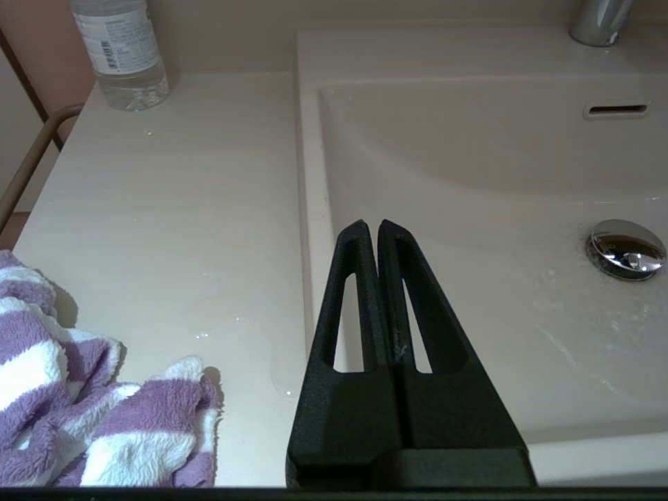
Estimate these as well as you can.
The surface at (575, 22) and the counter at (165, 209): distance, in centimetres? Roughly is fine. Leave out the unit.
44
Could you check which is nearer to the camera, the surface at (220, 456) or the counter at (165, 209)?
surface at (220, 456)
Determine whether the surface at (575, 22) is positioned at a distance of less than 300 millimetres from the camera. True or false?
False
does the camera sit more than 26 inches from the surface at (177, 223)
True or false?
False
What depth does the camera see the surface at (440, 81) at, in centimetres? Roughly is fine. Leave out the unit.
41
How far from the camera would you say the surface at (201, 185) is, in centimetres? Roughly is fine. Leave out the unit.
38
